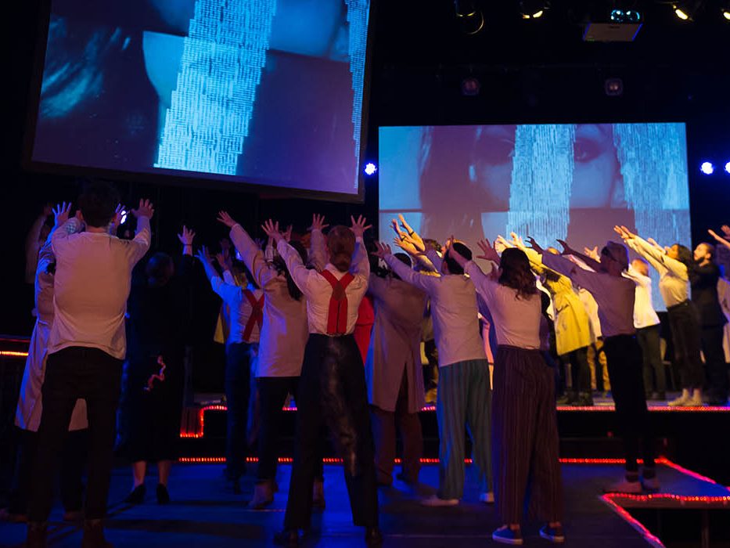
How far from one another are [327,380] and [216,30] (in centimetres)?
455

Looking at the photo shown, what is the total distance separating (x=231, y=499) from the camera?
206 inches

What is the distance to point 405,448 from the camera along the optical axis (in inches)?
229

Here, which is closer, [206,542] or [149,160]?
[206,542]

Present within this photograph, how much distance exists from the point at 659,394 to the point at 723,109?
542 centimetres

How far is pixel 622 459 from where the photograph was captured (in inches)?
294

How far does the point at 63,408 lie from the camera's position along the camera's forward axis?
3426 mm

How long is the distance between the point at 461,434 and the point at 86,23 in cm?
495

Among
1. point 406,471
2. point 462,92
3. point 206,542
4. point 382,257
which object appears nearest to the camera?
point 206,542

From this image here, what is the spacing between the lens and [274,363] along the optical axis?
471 cm

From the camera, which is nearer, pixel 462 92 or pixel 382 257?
pixel 382 257

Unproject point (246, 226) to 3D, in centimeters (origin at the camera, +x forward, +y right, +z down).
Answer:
(909, -144, -57)

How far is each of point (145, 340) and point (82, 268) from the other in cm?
159

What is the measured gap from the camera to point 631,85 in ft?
37.5

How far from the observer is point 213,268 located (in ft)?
18.5

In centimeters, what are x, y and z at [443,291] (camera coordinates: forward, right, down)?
(513, 53, 12)

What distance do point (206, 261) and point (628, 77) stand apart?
27.1 ft

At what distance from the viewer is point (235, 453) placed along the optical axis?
17.9 feet

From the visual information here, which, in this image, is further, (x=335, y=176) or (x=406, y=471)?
(x=335, y=176)

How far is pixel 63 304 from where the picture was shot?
3455mm

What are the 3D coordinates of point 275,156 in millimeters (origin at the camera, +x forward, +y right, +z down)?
(7446, -890, -1155)

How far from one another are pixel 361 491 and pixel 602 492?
2536mm

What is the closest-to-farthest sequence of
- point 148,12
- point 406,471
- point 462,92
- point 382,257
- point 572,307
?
point 382,257, point 406,471, point 148,12, point 572,307, point 462,92
